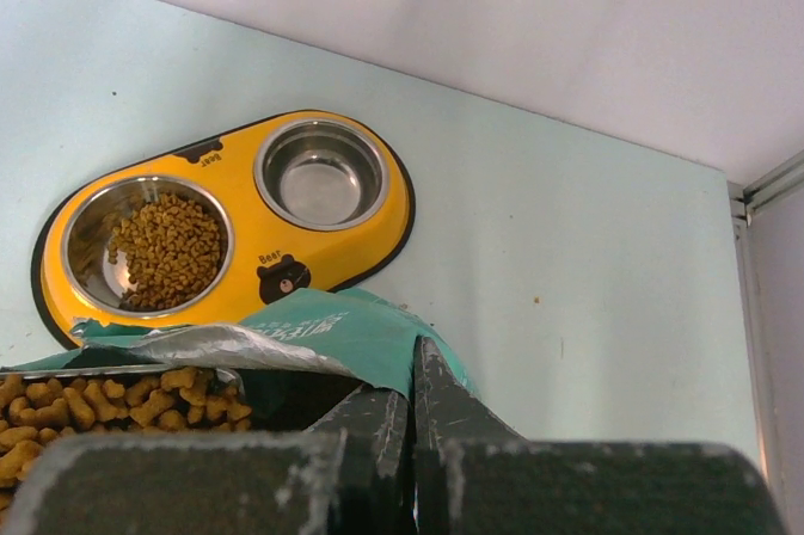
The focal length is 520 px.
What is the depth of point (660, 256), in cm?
63.8
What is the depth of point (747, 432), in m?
0.58
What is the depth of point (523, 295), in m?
0.57
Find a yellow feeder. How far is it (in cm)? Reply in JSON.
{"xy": [300, 182], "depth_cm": 54.8}
